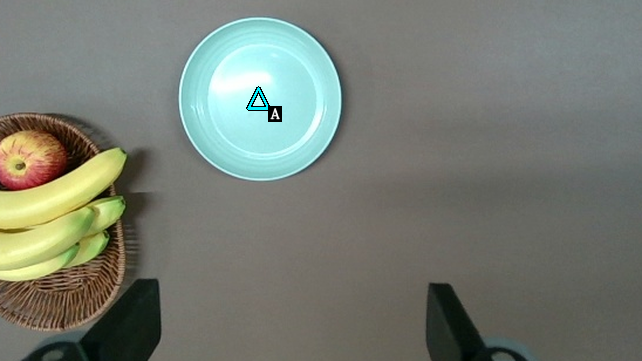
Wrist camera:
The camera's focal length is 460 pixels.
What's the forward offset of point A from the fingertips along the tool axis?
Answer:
41.5 centimeters
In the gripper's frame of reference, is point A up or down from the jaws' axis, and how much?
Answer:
up by 7.4 centimeters
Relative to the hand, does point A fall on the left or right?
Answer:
left
